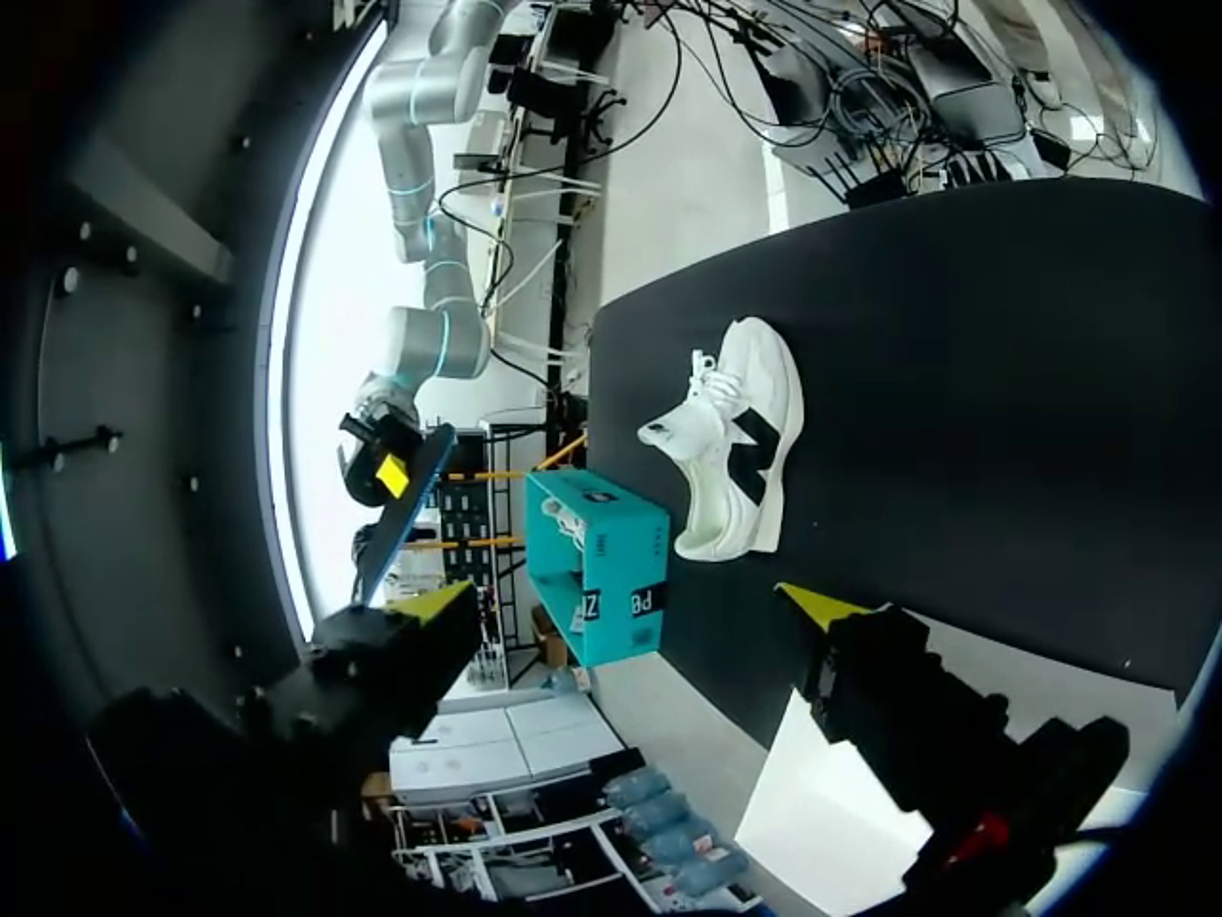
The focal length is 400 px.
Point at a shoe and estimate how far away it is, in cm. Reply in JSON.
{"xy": [736, 425], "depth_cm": 42.2}
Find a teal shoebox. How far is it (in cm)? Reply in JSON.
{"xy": [600, 591], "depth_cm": 62.9}
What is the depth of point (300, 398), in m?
2.534
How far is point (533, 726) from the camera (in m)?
2.701
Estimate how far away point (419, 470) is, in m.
0.325
